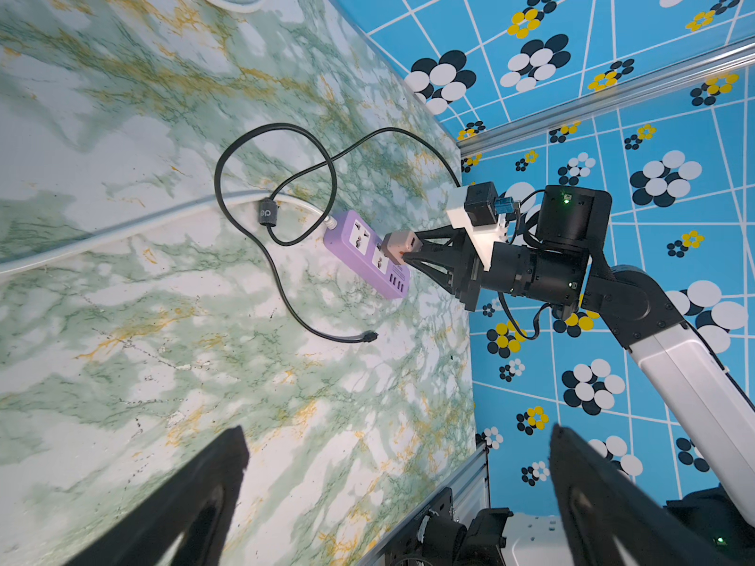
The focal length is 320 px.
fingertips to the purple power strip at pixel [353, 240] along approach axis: 308 mm.
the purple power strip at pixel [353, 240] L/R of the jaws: Left.
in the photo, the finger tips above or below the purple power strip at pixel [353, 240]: Below.
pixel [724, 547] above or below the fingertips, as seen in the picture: Below.
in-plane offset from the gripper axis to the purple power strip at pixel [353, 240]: Left by 47 mm, then down by 65 mm.
